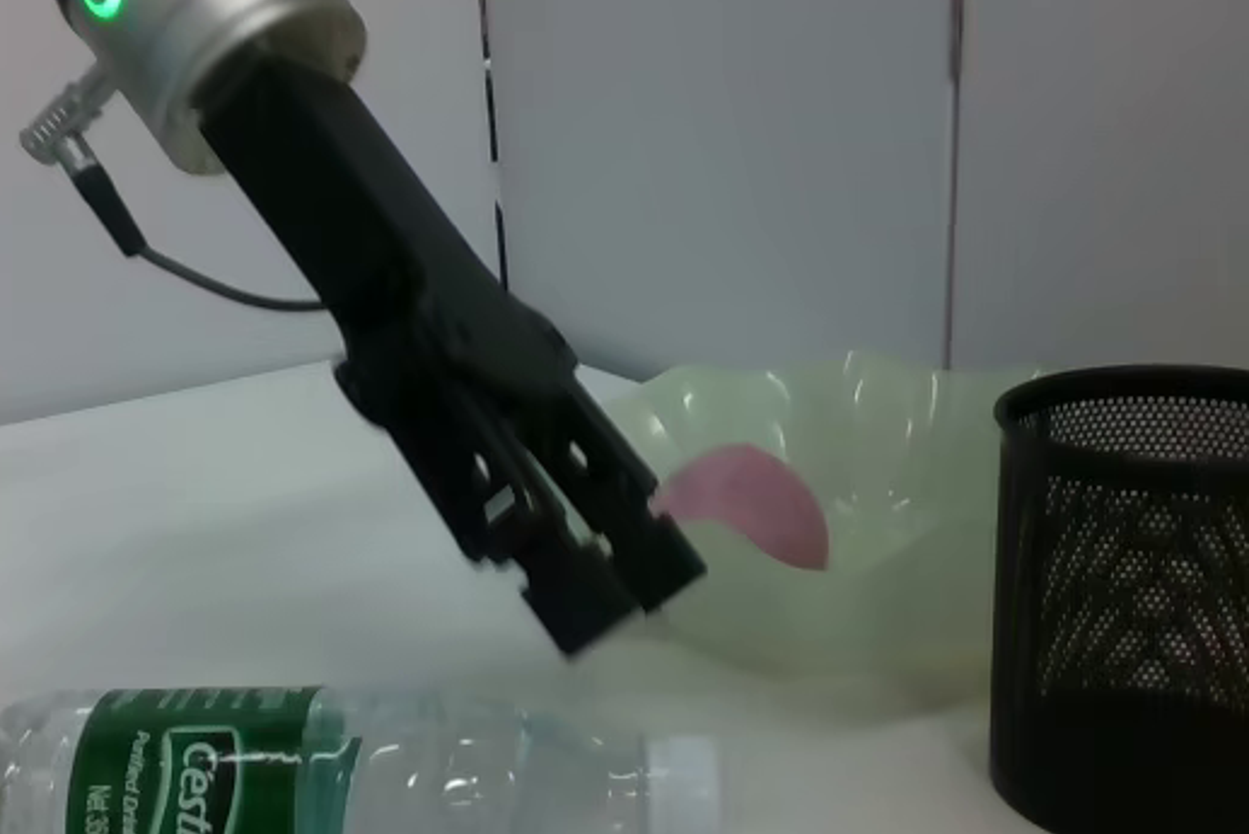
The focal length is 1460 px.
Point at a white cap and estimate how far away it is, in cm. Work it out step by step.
Position in the image: (682, 762)
Edge pixels: (648, 809), (721, 809)
Size in the image = 721 - 648 = 73 px
Real size ≈ 1.7 cm
Depth = focal length × real size / size in the image = 1460 × 1.7 / 73 = 34.0 cm
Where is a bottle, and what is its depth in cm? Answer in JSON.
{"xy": [295, 815], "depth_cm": 32.9}
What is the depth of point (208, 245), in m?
0.86
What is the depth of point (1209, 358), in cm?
49.6
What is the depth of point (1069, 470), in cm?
34.2
